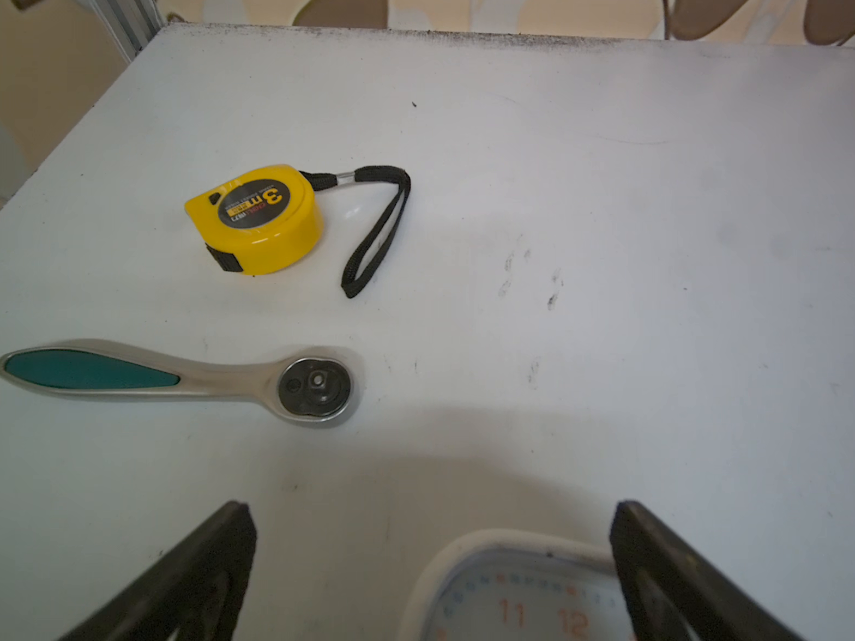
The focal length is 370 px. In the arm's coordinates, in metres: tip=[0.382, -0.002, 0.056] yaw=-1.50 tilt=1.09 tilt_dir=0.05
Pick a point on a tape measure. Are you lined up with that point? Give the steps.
Tape measure: at (256, 220)
Where the gripper would land if lowered straight down: (428, 539)
Error right in the image ≈ -0.084 m
Error up in the image ≈ 0.121 m
Image right, in the arm's axes = (cos(yaw), sin(yaw)) = (cos(-1.50), sin(-1.50)) = (0.071, -0.997)
Image up, in the arm's axes = (-sin(yaw), cos(yaw)) = (0.997, 0.071)
Move = error right * image right + error up * image up = -0.084 * (0.071, -0.997) + 0.121 * (0.997, 0.071) = (0.115, 0.092) m
New position = tip + move = (0.382, -0.002) + (0.115, 0.092) = (0.497, 0.090) m
Distance to move = sqrt(0.115^2 + 0.092^2) = 0.147 m
Lined up (within 0.02 m)? 0.147 >= 0.02, so no
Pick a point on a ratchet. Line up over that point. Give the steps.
Ratchet: at (170, 378)
Where the gripper would land if lowered straight down: (428, 539)
Error right in the image ≈ -0.111 m
Error up in the image ≈ 0.056 m
Image right, in the arm's axes = (cos(yaw), sin(yaw)) = (cos(-1.50), sin(-1.50)) = (0.071, -0.997)
Image up, in the arm's axes = (-sin(yaw), cos(yaw)) = (0.997, 0.071)
Move = error right * image right + error up * image up = -0.111 * (0.071, -0.997) + 0.056 * (0.997, 0.071) = (0.048, 0.115) m
New position = tip + move = (0.382, -0.002) + (0.048, 0.115) = (0.430, 0.113) m
Distance to move = sqrt(0.048^2 + 0.115^2) = 0.125 m
Lined up before moving (within 0.02 m)? 0.125 >= 0.02, so no
